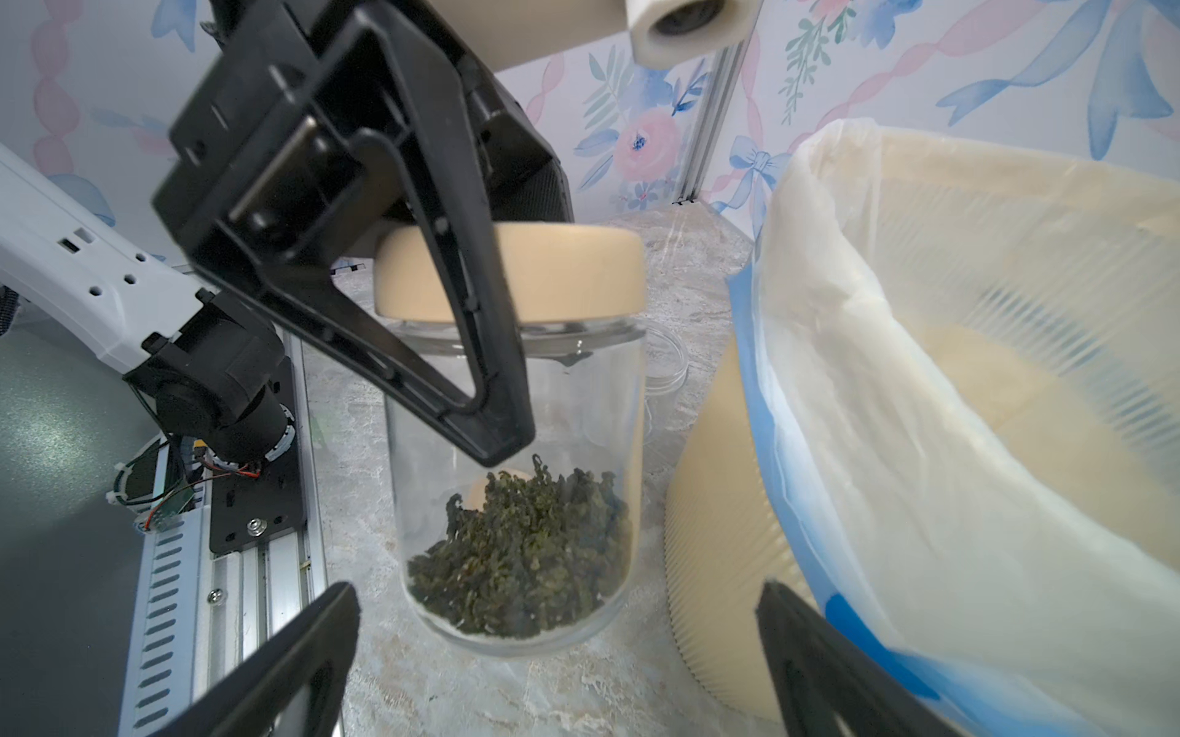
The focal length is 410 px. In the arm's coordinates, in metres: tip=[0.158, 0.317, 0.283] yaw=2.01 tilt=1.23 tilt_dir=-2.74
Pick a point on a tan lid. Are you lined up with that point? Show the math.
Tan lid: at (571, 267)
Where the gripper would land if it went straight down: (526, 729)
Offset right in the image ~ -0.004 m
Offset up in the image ~ 0.060 m
Image right, in the arm's axes = (cos(yaw), sin(yaw)) = (cos(2.01), sin(2.01)) = (-0.425, 0.905)
Image up, in the arm's axes = (-sin(yaw), cos(yaw)) = (-0.905, -0.425)
Move = offset right * image right + offset up * image up = -0.004 * (-0.425, 0.905) + 0.060 * (-0.905, -0.425) = (-0.053, -0.029) m
New position = tip + move = (0.158, 0.317) + (-0.053, -0.029) = (0.105, 0.288) m
Length of the move = sqrt((-0.053)**2 + (-0.029)**2) = 0.060 m
Lined up (within 0.02 m)? 0.060 >= 0.02, so no
